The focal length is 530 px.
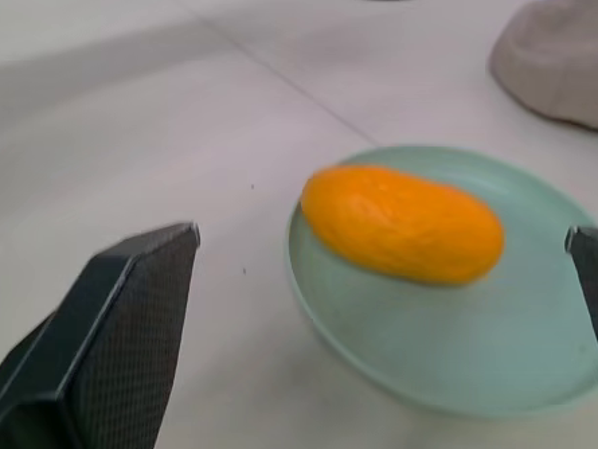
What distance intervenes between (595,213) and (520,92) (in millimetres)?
131

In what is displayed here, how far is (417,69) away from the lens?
49.8 cm

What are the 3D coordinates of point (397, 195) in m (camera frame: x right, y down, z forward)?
(0.052, -0.015, 0.279)

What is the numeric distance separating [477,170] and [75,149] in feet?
0.922

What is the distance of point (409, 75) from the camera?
1.602 feet

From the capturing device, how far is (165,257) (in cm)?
8.5

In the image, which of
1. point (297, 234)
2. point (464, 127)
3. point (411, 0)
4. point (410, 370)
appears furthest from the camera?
point (411, 0)

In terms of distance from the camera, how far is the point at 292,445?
0.233m

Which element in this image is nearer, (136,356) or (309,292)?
(136,356)

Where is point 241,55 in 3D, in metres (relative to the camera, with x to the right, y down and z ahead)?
(-0.054, -0.157, 0.489)

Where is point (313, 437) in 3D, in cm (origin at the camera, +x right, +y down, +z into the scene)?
(0.7, 9.4, 23.6)

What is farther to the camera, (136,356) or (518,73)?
(518,73)

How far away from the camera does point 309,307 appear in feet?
0.907

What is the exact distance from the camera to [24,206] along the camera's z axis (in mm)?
329

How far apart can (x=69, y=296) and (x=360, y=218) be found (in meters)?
0.217

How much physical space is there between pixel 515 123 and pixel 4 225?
38.9 cm

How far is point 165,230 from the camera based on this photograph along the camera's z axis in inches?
3.66

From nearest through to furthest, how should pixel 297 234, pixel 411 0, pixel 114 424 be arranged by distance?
pixel 114 424 < pixel 297 234 < pixel 411 0

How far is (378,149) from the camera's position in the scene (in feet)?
1.169

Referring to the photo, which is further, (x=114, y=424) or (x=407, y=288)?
(x=407, y=288)

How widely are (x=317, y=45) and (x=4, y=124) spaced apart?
11.31 inches

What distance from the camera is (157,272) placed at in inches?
3.18

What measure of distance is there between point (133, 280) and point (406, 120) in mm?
391
